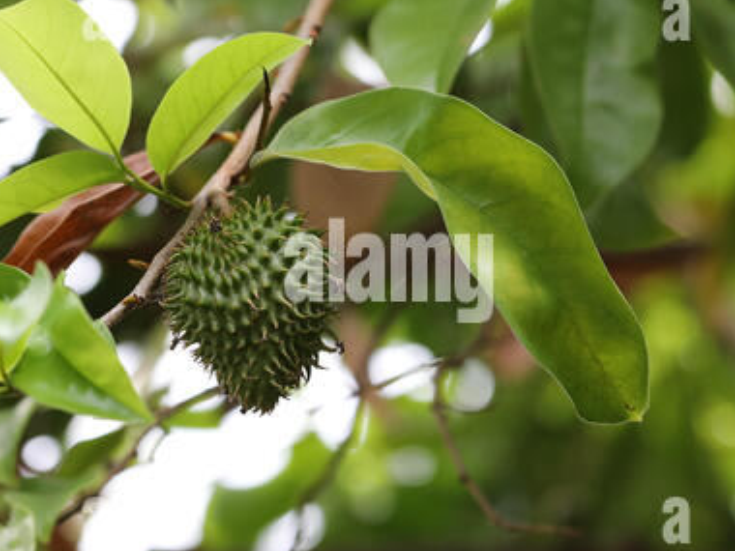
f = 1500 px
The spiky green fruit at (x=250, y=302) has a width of 0.060 m.
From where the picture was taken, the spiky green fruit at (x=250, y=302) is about 0.551 m away.
